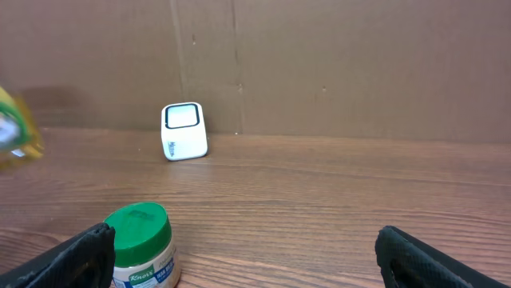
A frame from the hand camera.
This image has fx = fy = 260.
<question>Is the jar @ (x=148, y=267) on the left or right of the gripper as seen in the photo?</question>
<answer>Left</answer>
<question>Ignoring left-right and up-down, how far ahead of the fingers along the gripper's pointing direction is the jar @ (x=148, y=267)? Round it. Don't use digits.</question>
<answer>Ten centimetres</answer>
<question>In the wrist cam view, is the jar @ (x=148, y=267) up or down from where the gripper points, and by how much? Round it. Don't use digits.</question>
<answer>Down fourteen centimetres</answer>
